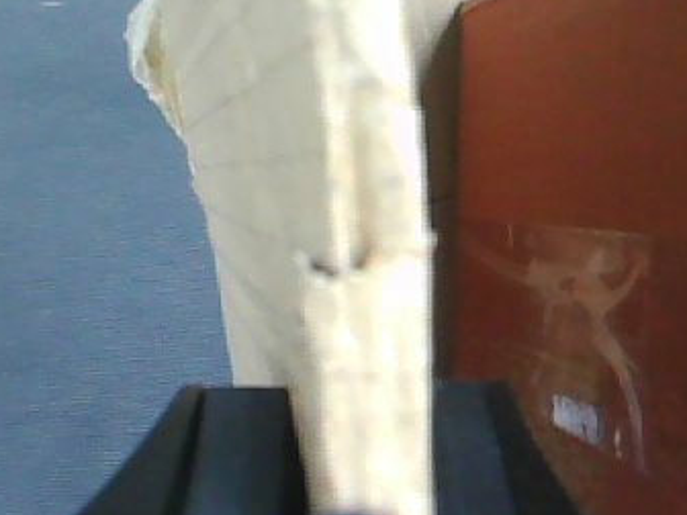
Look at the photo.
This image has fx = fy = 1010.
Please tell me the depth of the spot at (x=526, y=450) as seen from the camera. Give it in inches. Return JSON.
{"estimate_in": 3.6}
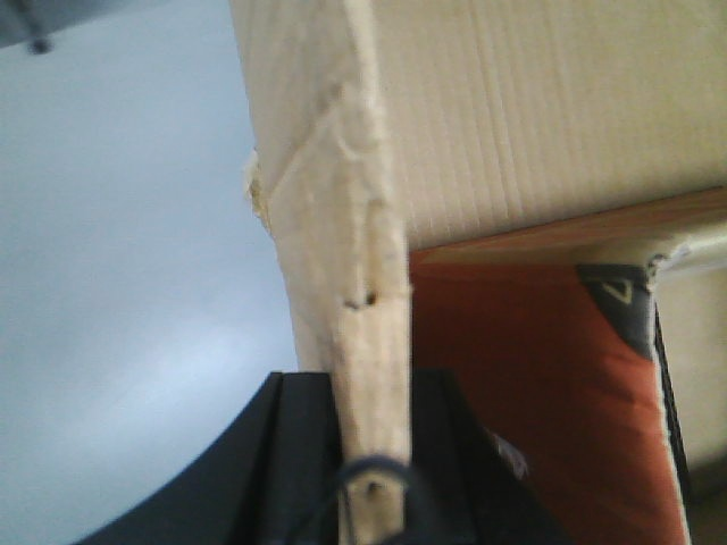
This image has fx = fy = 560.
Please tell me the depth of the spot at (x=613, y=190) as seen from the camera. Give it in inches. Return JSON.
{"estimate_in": 11.4}
